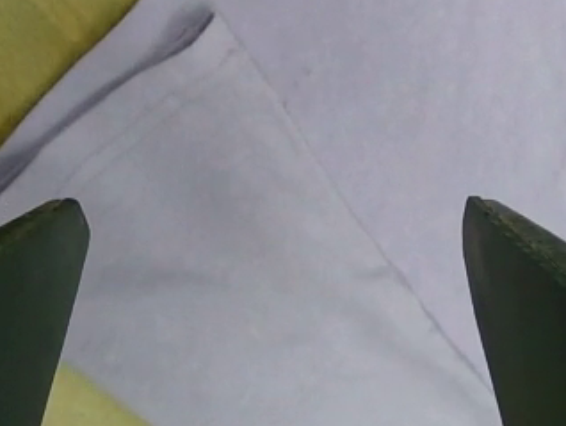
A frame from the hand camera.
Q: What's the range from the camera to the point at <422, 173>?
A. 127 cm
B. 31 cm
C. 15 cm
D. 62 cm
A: B. 31 cm
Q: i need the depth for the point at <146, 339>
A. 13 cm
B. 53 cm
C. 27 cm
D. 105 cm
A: C. 27 cm
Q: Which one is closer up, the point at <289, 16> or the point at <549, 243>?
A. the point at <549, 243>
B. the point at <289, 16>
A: A. the point at <549, 243>
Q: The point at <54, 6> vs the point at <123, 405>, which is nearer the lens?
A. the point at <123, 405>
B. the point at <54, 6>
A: B. the point at <54, 6>
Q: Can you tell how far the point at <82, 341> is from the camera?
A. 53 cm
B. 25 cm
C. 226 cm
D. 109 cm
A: B. 25 cm
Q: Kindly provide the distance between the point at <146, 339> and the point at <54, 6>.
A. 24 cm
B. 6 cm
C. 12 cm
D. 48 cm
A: C. 12 cm
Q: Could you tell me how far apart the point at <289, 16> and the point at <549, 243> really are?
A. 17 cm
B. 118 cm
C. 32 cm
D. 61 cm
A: A. 17 cm
